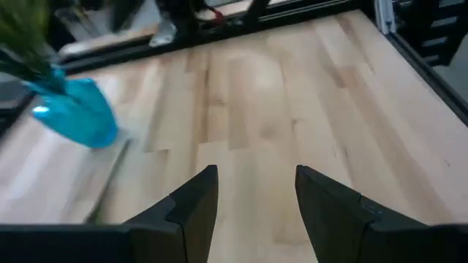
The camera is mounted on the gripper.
lateral gap from the gripper to the teal vase: 23.8 cm to the left.
the teal vase depth along approach from fingertips: 21.8 cm.
